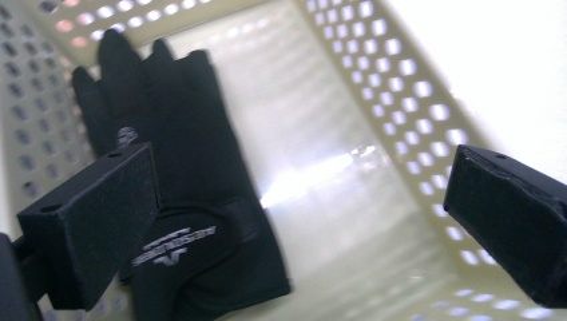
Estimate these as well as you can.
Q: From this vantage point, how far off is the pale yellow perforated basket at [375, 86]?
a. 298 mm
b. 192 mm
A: b
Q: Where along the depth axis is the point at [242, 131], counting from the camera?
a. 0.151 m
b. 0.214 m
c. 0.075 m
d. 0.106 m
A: b
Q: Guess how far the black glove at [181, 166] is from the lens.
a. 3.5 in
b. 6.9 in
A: b
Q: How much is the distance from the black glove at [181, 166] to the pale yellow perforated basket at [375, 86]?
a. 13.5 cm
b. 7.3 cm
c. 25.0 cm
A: a
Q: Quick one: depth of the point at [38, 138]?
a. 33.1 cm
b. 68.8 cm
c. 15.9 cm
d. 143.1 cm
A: c
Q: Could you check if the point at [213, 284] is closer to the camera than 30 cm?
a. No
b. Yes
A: b
